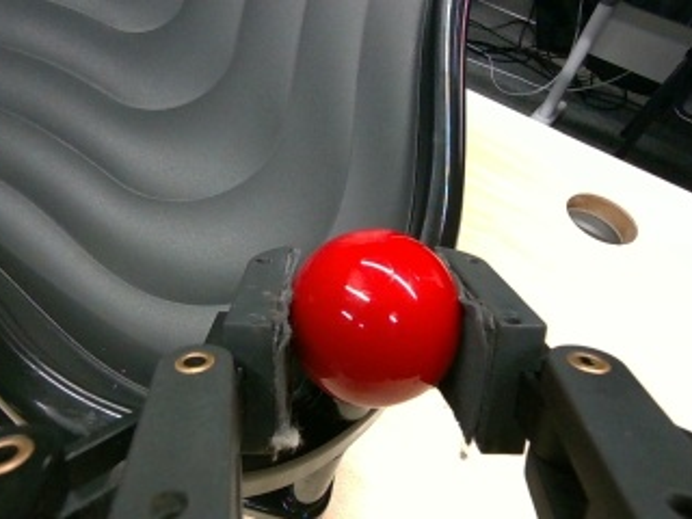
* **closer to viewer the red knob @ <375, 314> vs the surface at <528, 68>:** red knob @ <375, 314>
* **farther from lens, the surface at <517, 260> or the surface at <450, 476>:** surface at <517, 260>
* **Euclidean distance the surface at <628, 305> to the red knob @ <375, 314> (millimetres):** 266
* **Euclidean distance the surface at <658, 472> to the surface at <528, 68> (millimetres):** 2073
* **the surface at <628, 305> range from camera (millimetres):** 290
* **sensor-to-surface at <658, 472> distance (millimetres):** 52
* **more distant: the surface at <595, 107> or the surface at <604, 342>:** surface at <595, 107>
